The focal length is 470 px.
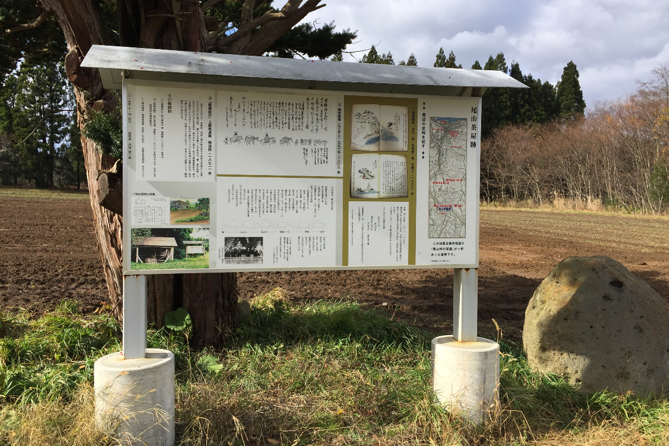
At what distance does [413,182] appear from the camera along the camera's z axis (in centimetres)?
326

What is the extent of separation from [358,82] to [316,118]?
362 mm

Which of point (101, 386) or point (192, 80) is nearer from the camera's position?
point (101, 386)

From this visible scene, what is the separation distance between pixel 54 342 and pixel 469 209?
3.38 meters

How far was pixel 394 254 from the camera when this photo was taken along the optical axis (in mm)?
3246

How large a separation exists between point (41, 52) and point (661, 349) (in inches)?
309

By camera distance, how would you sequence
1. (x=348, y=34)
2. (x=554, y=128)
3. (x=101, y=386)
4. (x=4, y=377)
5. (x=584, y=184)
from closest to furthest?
1. (x=101, y=386)
2. (x=4, y=377)
3. (x=348, y=34)
4. (x=584, y=184)
5. (x=554, y=128)

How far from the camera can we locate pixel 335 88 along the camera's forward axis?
11.2ft

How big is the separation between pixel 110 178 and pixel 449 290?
5.16 m

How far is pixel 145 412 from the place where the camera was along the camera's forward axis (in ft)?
8.68

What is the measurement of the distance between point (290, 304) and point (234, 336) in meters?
1.29

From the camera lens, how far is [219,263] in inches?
118

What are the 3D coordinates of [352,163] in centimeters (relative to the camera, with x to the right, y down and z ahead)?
(12, -41, 320)

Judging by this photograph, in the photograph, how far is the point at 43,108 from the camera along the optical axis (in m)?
34.8

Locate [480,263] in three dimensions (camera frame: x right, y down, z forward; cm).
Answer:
(294, 82, 948)

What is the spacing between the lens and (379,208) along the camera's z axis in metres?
3.22

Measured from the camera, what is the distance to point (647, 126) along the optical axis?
26.1 metres

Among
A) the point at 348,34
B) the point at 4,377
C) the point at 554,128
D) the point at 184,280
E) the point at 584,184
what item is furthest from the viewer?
the point at 554,128

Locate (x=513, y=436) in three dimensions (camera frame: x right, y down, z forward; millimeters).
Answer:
(1134, 1353, 2973)

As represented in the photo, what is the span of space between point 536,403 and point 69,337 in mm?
3624

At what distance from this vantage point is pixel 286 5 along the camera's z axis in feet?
16.2

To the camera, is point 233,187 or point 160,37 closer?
point 233,187

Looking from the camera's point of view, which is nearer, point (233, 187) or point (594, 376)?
point (233, 187)
